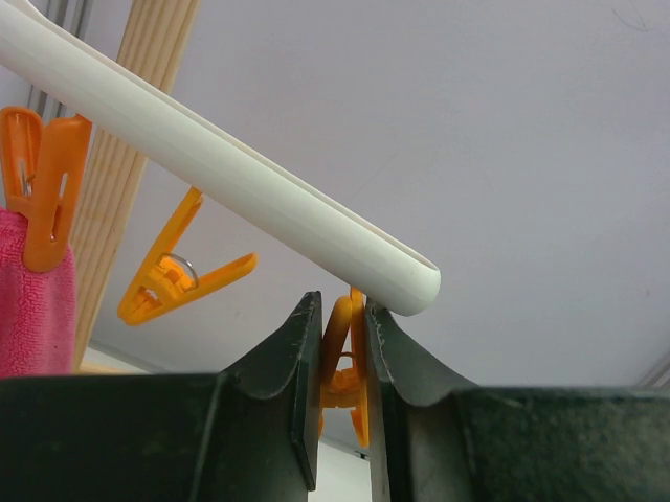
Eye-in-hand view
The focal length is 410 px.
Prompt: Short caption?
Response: Gripper at orange clothespins on a white rod

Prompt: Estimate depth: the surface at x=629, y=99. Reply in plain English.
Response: The distance from the camera to the surface at x=629, y=99 comes out to 521 millimeters.

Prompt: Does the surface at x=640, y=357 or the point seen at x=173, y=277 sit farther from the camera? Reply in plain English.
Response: Seen from the camera, of the surface at x=640, y=357 and the point seen at x=173, y=277 the further one is the surface at x=640, y=357.

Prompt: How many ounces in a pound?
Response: 16 ounces

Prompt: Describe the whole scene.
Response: A white rod slants across the view in front of a plain pale grey wall, with orange clothespins hanging from it. One at the left holds a pink cloth, one in the middle hangs on its own, and one is between the dark fingers of a gripper at the bottom. Behind the cloth is a ribbed, light wood-coloured strip.

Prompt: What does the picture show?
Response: A dark two-fingered gripper is at an orange clothespin beneath a white rod, with more orange clothespins hanging nearby.

